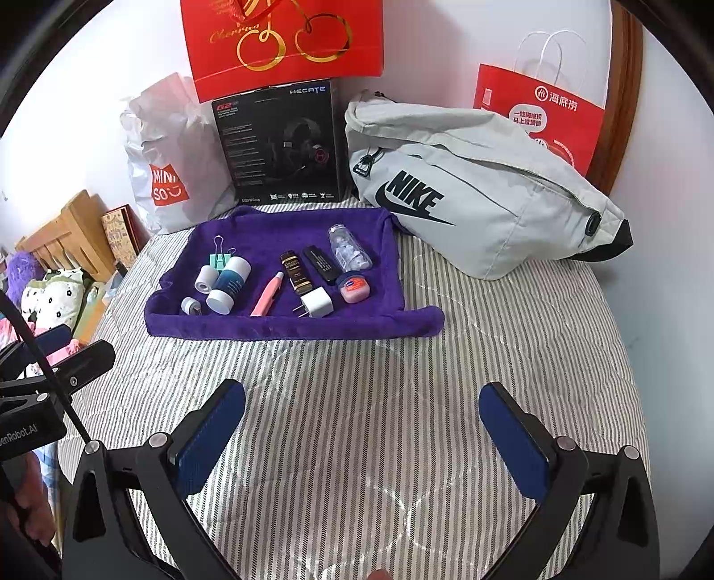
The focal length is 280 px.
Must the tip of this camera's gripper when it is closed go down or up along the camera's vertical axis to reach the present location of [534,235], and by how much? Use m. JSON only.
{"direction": "up", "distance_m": 0.114}

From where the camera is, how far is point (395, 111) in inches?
12.33

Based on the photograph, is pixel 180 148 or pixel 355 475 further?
pixel 180 148

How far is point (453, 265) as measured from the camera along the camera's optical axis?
0.37 meters

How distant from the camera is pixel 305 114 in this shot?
13.80 inches

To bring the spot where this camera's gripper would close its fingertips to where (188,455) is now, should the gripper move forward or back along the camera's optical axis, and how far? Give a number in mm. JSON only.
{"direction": "back", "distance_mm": 69}

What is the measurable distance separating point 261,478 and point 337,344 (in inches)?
6.69

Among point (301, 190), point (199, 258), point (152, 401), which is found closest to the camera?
point (152, 401)

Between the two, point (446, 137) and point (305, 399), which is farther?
point (446, 137)

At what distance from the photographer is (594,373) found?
0.847 ft

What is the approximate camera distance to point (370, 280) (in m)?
0.36

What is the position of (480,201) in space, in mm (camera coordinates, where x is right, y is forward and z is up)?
(138, 285, 119)

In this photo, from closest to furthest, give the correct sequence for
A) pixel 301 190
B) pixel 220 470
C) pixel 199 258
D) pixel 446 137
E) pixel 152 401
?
pixel 220 470
pixel 152 401
pixel 446 137
pixel 199 258
pixel 301 190

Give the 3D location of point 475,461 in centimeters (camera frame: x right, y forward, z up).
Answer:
(11.0, 21.8, -15.3)

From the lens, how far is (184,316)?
0.29m

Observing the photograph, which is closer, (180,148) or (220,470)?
(220,470)

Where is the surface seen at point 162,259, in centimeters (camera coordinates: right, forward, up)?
(-38.8, 42.3, 8.5)

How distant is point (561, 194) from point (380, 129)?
0.26 m

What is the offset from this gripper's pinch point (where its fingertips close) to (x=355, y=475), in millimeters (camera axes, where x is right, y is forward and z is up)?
(-7, 88, -122)

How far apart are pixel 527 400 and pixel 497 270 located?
17.5cm

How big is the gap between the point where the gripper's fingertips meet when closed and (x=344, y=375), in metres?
0.16

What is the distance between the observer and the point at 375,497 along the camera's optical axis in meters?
0.20

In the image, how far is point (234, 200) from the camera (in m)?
0.49

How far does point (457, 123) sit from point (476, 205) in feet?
0.41

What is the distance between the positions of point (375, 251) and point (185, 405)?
32.6 cm

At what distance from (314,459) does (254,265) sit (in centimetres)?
28.4

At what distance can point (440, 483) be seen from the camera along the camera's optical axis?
20.7cm
